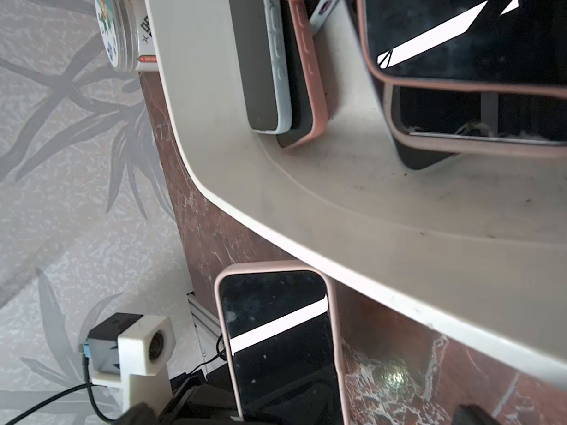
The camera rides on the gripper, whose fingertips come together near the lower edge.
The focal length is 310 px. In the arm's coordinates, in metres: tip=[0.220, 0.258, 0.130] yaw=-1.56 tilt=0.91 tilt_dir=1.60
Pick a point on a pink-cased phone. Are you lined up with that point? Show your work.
Pink-cased phone: at (253, 268)
Spot straight below the gripper: (491, 274)
Gap right in the picture ≈ -0.097 m
Gap up in the picture ≈ -0.012 m
Picture right, in the arm's axes = (cos(yaw), sin(yaw)) = (cos(-1.56), sin(-1.56)) = (0.011, -1.000)
Picture up, in the arm's axes = (-sin(yaw), cos(yaw)) = (1.000, 0.011)
Move = gap right × picture right + gap up × picture up = -0.097 × (0.011, -1.000) + (-0.012) × (1.000, 0.011) = (-0.013, 0.097) m
Goal = tip + move = (0.220, 0.258) + (-0.013, 0.097) = (0.207, 0.355) m
Length of the move = √((-0.013)² + 0.097²) = 0.098 m
Lined up (within 0.02 m)? 0.098 ≥ 0.02, so no
